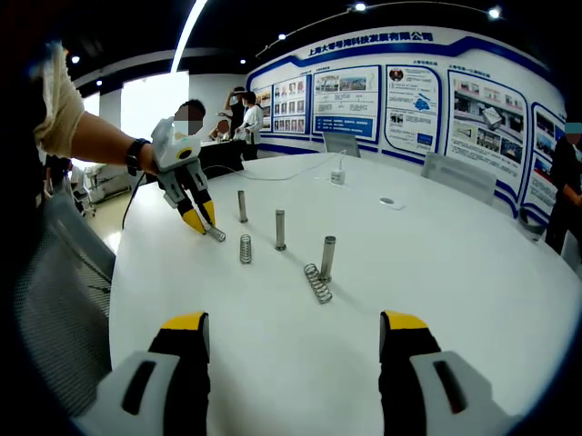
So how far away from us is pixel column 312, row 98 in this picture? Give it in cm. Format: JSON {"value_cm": 253.1}
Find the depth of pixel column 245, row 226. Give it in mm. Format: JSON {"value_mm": 326}
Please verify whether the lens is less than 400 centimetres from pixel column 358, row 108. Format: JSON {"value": true}
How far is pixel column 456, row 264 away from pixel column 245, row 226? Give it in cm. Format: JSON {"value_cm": 37.4}
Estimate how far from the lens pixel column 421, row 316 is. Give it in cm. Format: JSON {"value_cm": 15.9}
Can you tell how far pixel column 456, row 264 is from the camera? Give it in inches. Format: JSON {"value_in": 9.0}
